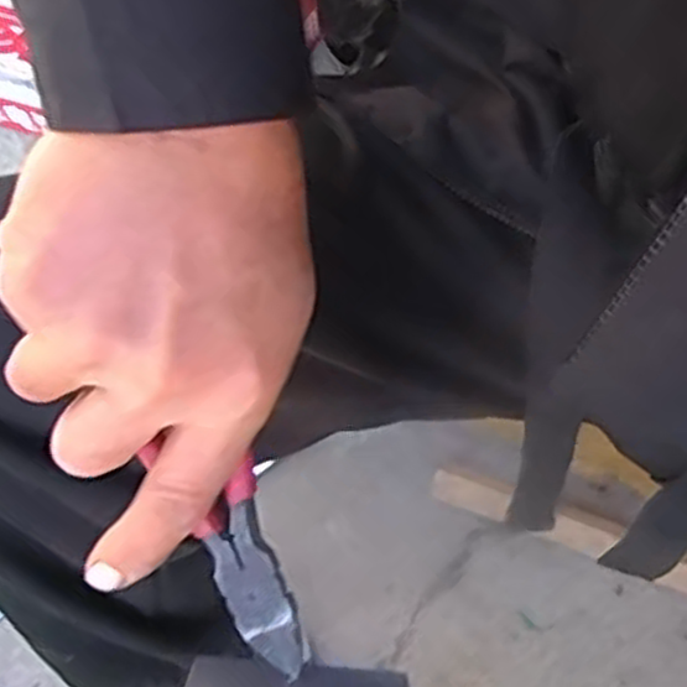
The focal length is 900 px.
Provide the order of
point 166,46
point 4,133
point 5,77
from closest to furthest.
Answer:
point 166,46 → point 5,77 → point 4,133

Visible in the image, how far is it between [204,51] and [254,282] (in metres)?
0.06

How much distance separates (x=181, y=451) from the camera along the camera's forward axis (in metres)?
0.27

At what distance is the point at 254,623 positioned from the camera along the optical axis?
0.29 m

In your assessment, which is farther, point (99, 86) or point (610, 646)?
point (610, 646)

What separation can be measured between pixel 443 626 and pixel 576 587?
12.1cm

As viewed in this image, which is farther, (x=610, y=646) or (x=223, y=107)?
(x=610, y=646)

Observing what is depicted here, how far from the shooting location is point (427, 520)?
2.690ft

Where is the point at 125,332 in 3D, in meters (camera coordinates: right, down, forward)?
(-0.057, -0.003, 0.246)

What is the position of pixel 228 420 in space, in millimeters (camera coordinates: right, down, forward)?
(-33, 22, 265)

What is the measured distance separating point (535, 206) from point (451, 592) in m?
0.47

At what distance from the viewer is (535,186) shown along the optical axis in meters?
0.41

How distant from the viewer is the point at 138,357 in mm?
247

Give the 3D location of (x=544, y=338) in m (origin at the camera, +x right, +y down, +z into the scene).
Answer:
(0.098, -0.002, 0.429)

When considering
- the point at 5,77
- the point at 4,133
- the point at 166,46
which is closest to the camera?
the point at 166,46

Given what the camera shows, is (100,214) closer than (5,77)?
Yes

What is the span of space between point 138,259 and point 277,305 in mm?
40

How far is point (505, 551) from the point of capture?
79.3cm

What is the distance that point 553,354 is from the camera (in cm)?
43.2

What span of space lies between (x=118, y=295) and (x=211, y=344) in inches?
1.08

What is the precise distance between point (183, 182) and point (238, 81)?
0.03m

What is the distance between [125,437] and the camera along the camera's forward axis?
26.8 centimetres

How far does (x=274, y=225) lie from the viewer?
0.26 m
